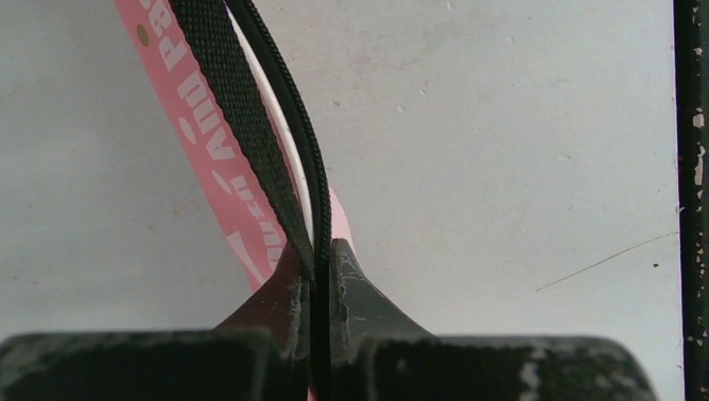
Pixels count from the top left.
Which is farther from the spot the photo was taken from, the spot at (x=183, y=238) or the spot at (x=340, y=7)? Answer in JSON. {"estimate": "spot at (x=183, y=238)"}
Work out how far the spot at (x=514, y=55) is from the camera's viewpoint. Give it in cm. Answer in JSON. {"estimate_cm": 22.1}
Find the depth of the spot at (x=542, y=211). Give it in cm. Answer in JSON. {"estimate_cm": 24.5}
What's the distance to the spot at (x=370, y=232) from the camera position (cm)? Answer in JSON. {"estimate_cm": 26.0}
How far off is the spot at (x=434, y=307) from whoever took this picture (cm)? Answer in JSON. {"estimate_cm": 27.1}
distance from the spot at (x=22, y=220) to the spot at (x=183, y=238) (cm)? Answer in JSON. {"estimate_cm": 11.0}
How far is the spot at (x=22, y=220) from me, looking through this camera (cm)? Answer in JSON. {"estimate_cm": 28.2}
